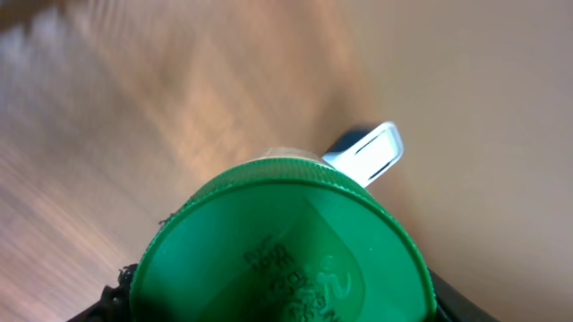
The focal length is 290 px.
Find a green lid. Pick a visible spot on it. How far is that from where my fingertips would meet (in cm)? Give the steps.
Where the fingertips would meet: at (284, 264), depth ≈ 9.5 cm
Green lid: at (281, 247), depth ≈ 6.9 cm
Ahead = object depth − fingertip depth = 6.9 − 9.5 = -2.6 cm
Right of the fingertips ≈ 0.0 cm
Down from the fingertips ≈ -1.3 cm
Total distance = √(ahead² + right² + down²) = √((-2.6)² + 0.0² + (-1.3)²) = 2.9 cm
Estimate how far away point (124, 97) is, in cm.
34.4
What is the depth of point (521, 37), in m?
0.372
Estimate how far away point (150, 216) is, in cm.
37.2
